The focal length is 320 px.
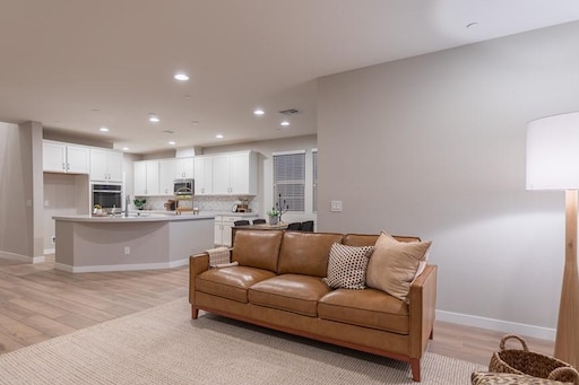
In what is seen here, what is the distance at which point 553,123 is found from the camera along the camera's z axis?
6.90ft

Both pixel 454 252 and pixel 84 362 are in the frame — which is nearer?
pixel 84 362

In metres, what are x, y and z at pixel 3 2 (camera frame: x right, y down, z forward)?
(-2.15, -1.42, 2.33)

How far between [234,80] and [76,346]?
325 cm

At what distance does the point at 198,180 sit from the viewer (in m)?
8.31

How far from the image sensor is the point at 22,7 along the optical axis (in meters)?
2.39

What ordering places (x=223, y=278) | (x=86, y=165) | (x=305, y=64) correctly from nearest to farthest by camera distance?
(x=223, y=278), (x=305, y=64), (x=86, y=165)

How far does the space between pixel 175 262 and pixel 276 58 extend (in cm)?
389

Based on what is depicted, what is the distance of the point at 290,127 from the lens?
21.4 feet

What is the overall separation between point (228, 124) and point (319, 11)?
156 inches

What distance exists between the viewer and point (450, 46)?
324cm

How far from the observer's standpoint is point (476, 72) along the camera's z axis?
10.5 ft

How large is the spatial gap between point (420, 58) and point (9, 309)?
5124mm

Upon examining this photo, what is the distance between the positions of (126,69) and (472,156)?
3.79 metres

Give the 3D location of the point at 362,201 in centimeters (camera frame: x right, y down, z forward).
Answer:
(83, 11, 370)

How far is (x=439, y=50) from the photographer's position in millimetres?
3310

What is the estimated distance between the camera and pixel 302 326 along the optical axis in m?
2.47

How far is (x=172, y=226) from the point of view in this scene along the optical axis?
5.45 m

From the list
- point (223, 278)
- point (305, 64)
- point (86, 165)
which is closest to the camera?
point (223, 278)

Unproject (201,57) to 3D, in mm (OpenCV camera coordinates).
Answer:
(-918, -1399, 3309)

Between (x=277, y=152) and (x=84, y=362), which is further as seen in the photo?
(x=277, y=152)

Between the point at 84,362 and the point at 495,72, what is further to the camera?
the point at 495,72

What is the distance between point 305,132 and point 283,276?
4639 mm
